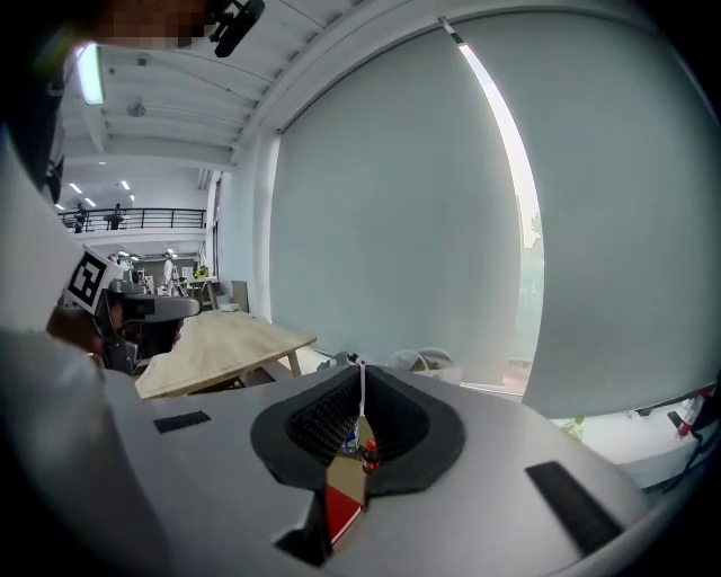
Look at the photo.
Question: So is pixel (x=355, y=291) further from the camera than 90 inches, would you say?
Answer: No.

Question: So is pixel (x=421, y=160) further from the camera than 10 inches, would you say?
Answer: Yes.

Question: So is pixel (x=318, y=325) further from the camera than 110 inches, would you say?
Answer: No.

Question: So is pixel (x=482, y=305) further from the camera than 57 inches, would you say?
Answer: No.

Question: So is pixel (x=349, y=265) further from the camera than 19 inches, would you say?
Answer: Yes.

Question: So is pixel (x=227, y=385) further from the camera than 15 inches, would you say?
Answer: Yes.

